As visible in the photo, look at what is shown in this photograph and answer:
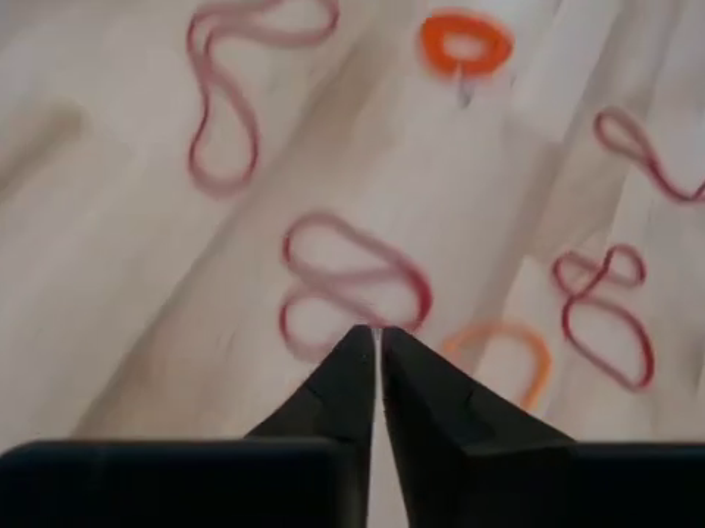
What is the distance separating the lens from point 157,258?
7.56 inches

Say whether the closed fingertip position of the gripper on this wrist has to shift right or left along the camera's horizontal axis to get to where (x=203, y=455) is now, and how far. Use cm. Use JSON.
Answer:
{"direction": "left", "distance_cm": 1.7}

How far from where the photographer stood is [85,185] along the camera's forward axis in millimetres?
189

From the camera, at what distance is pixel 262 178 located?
0.217m

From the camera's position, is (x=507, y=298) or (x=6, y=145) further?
(x=507, y=298)

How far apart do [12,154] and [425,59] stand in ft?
0.690

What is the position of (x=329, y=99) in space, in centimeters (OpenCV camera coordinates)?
(-1.2, -8.4, 24.2)

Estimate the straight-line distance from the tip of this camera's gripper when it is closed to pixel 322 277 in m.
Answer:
0.109

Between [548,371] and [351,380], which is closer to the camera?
[351,380]

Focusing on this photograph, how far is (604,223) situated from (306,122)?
19.0cm

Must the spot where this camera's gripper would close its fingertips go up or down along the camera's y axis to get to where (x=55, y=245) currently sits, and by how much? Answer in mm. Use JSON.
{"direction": "up", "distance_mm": 27}

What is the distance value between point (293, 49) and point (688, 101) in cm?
30.0

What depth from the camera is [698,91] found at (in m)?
0.364

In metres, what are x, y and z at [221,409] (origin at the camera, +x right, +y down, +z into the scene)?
(-0.052, 0.058, 0.186)

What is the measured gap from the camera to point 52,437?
163 mm

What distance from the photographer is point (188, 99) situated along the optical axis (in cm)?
21.4

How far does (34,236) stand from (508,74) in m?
0.269

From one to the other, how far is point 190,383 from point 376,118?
0.522 feet

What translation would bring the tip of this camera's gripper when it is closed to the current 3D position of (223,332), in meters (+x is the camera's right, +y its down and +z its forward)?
(-0.059, 0.008, 0.085)

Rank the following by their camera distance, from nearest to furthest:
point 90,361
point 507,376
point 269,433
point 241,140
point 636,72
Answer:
point 269,433 → point 90,361 → point 241,140 → point 507,376 → point 636,72

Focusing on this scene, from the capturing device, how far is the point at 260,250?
0.209 m

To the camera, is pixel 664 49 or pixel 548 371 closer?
pixel 548 371

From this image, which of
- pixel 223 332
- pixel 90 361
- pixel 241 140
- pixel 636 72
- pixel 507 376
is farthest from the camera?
pixel 636 72

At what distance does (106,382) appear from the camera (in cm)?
17.4

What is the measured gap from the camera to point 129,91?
0.672ft

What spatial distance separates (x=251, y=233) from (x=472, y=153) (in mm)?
134

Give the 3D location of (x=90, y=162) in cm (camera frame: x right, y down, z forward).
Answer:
(-10.8, -4.2, 19.2)
